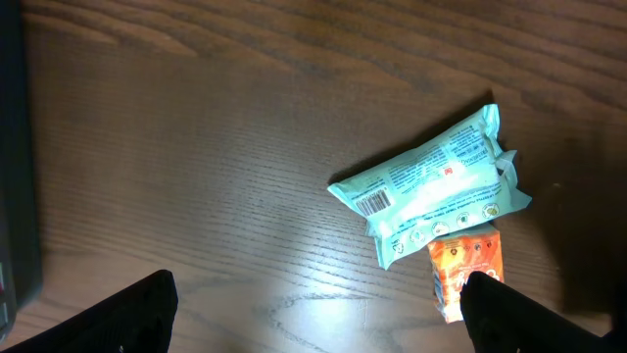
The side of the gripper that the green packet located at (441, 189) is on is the right.
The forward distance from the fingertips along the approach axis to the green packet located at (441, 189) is 13.1 centimeters.
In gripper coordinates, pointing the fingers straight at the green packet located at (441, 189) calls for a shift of 9.1 centimeters to the right and 3.7 centimeters down.
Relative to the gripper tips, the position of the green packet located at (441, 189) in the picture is higher.
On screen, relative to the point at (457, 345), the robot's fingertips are higher.
